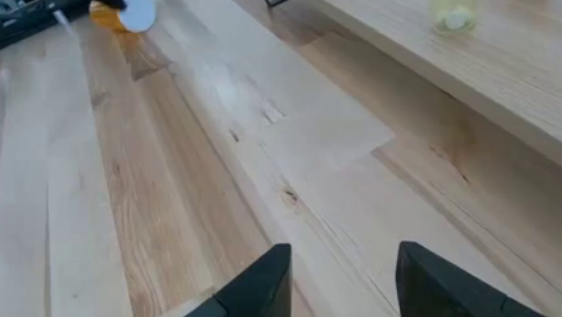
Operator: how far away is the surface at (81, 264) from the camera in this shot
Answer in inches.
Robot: Roughly 10.0 in from the viewpoint.
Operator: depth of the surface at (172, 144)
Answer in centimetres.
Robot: It's roughly 31.8 cm from the lens.
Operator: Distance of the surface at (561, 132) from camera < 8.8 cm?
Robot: No
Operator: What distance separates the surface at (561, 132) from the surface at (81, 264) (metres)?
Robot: That's roughly 0.257 m.
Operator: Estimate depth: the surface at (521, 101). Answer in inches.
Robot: Maybe 7.0 in.
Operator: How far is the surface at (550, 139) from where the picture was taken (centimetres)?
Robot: It's about 16.1 cm away.
